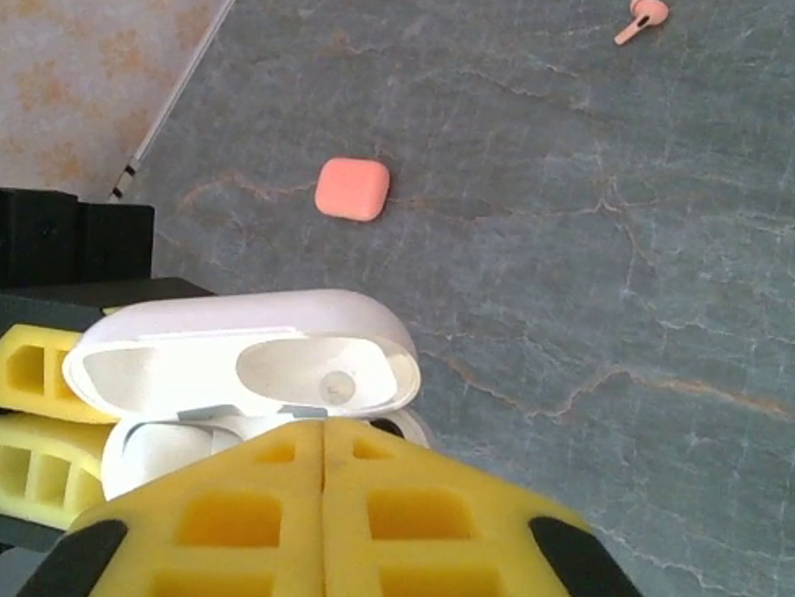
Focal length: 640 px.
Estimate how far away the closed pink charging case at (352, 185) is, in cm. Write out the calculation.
Actual size ~ 4.5 cm
Edges: (349, 218), (356, 158)
Size in the image = sqrt((356 - 349)**2 + (218 - 158)**2) = 60 px
Distance from the camera = focal length * actual size / size in the image = 640 * 4.5 / 60 = 48.0 cm
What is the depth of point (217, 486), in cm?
7.0
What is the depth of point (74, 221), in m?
0.18
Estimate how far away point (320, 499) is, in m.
0.07
